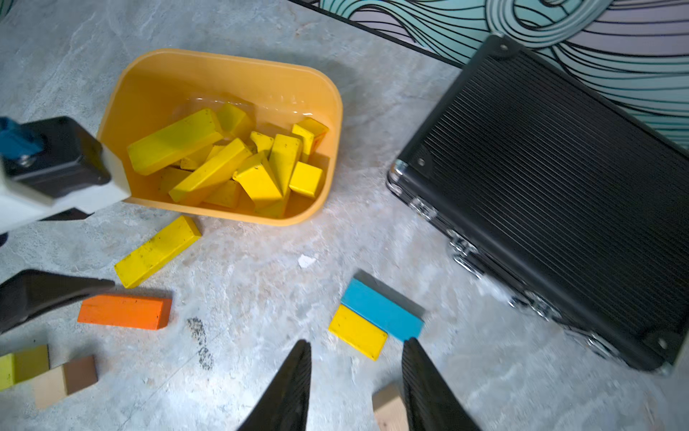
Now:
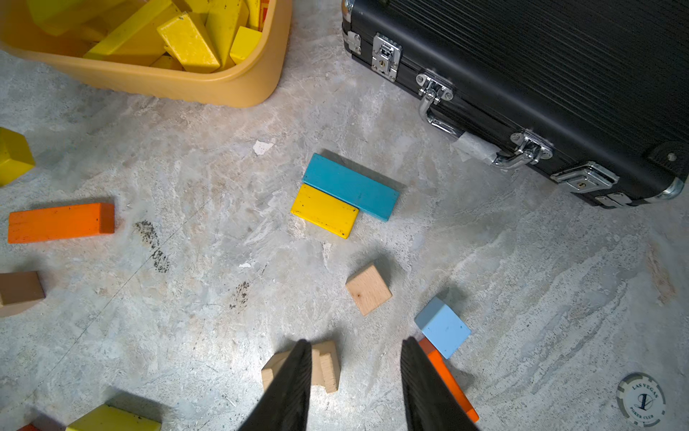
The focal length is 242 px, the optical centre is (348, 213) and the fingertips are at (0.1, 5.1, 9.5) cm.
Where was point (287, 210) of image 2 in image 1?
[323, 323]
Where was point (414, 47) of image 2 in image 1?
[448, 212]
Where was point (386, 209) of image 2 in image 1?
[411, 334]
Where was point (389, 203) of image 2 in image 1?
[414, 330]
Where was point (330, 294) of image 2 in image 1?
[355, 409]
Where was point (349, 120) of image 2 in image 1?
[383, 245]
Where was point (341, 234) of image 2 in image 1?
[371, 356]
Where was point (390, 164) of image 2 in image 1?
[417, 290]
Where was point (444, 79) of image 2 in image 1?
[470, 238]
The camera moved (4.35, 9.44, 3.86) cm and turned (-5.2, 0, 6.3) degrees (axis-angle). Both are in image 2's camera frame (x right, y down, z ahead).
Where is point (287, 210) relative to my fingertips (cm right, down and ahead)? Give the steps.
Same point in image 1: (323, 323)
Lens distortion: small, but non-square pixels can throw off triangulation
Depth by eye ≈ 24.2 cm
Right of the camera = (x - centre x) * depth / focal length = (287 - 348) * 24.2 / 242 = -6.1 cm
Down from the camera = (y - centre y) * depth / focal length = (210 - 213) * 24.2 / 242 = -0.3 cm
Offset = (right, down, depth) - fingertips = (-6.1, -0.3, 24.2) - (0.1, 5.1, 9.5) = (-6.2, -5.4, 14.7) cm
Would the fingertips close on that exact spot? no
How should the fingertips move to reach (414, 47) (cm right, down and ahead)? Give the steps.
Same point in image 1: (448, 212)
Lens distortion: small, but non-square pixels can throw off triangulation
Depth by eye ≈ 20.1 cm
Right of the camera ≈ 5.5 cm
Down from the camera ≈ -12.8 cm
Offset = (right, down, depth) - fingertips = (5.5, -12.8, 20.1) - (0.1, 5.1, 9.5) = (5.4, -17.9, 10.6) cm
Would the fingertips close on that exact spot? no
